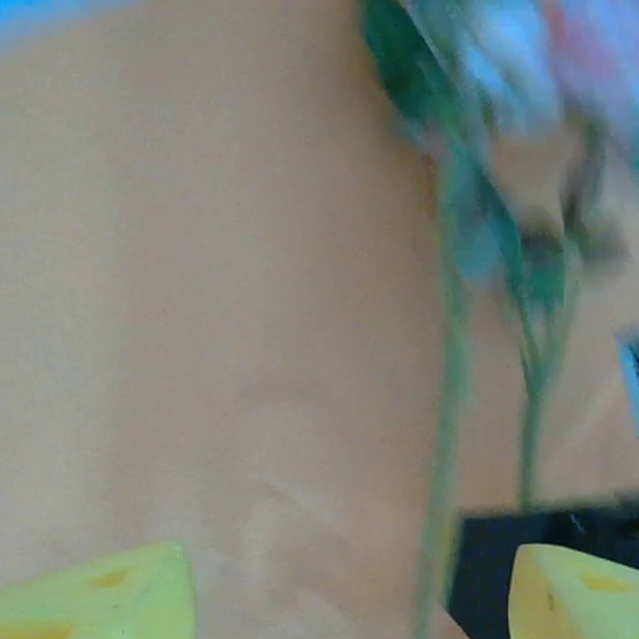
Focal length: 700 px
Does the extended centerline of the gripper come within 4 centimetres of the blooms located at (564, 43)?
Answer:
No.
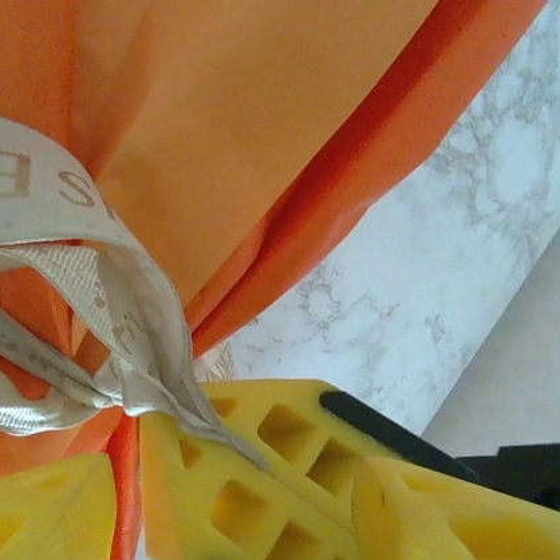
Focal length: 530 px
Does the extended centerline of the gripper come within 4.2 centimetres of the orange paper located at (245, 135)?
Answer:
No.
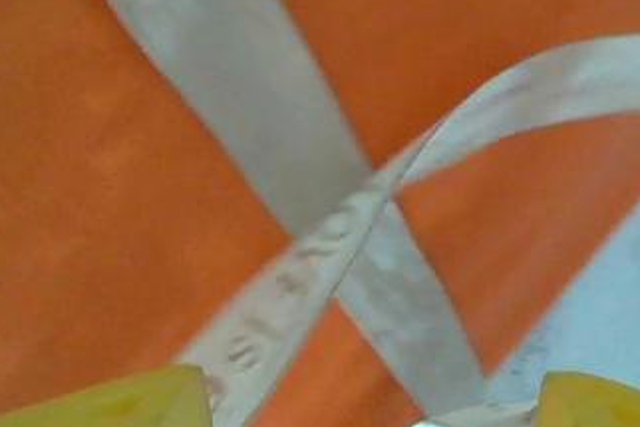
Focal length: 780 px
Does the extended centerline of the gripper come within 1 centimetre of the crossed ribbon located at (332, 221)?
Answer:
No.
